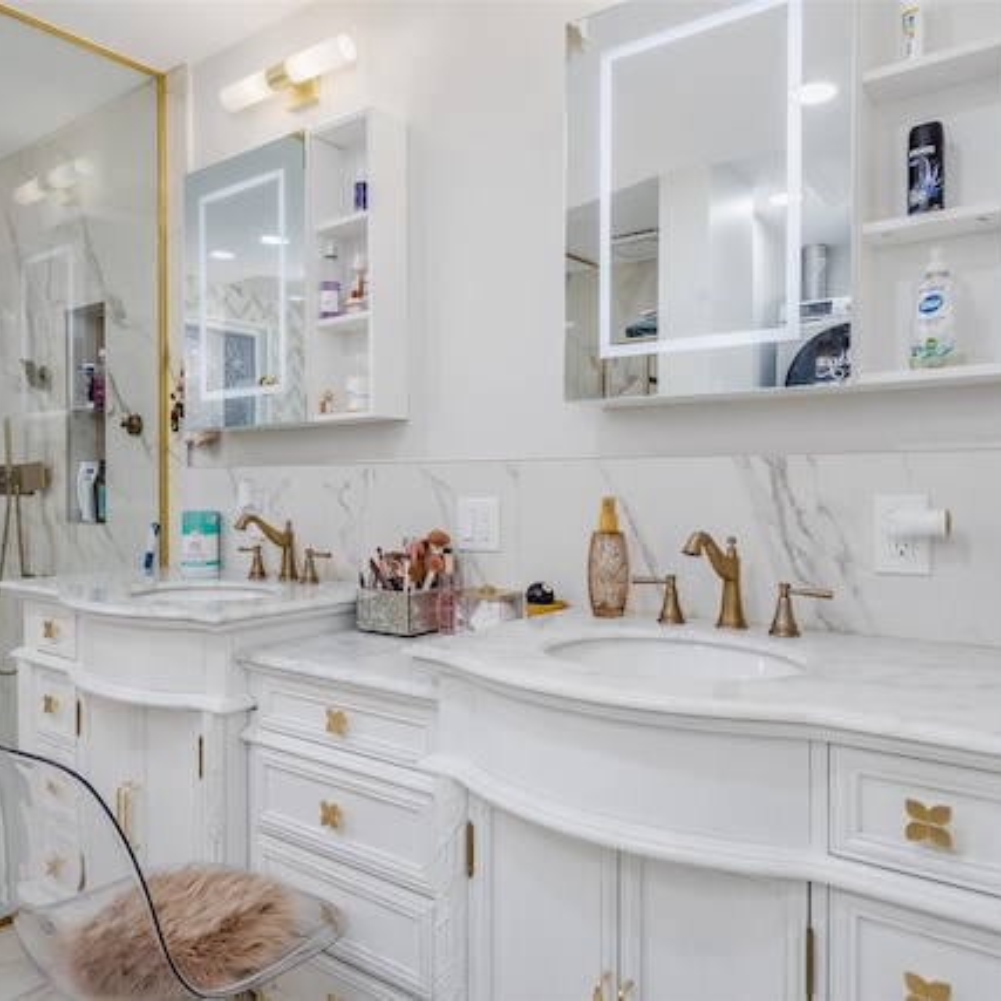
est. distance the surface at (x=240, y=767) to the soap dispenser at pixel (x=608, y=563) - 0.76 metres
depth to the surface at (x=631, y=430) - 1.86 metres
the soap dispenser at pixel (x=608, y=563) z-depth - 1.76 metres
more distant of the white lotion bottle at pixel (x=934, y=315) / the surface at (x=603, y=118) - The surface at (x=603, y=118)
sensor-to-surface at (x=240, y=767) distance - 1.82 metres
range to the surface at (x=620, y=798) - 1.22 metres
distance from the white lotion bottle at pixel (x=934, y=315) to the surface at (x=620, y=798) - 0.85 metres
